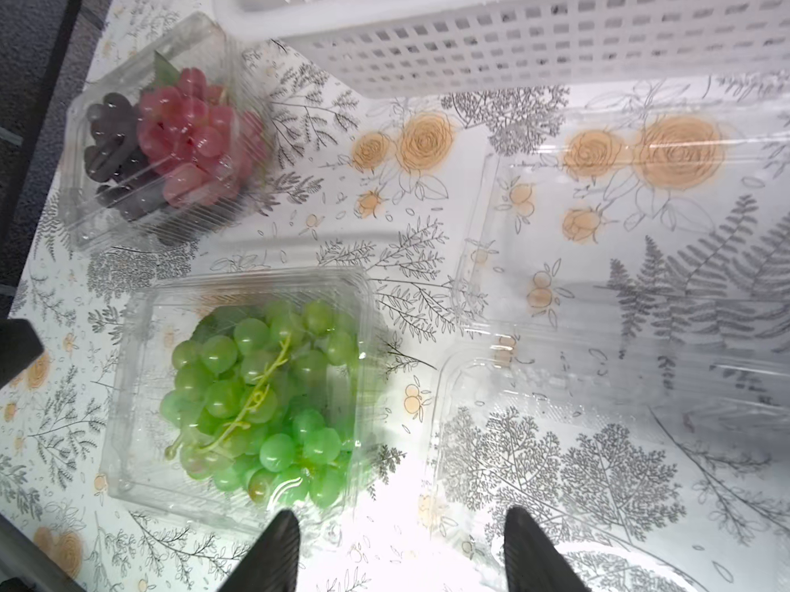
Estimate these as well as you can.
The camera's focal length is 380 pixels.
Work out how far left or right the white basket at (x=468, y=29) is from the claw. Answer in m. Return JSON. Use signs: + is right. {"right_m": 0.033}
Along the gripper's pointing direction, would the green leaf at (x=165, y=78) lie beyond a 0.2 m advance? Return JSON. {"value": true}
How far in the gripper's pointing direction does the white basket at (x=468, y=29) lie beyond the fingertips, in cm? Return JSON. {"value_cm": 15.7}
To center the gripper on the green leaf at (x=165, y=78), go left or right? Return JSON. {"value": "left"}
